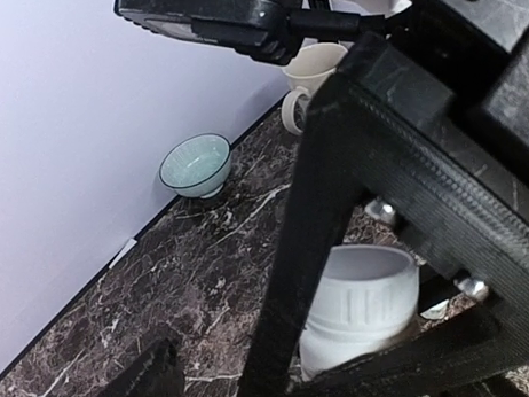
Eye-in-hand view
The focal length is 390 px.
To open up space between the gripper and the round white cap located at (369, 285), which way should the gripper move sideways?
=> Left
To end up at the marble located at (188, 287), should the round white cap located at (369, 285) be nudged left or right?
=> Left
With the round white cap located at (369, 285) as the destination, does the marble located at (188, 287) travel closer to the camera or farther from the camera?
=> Closer
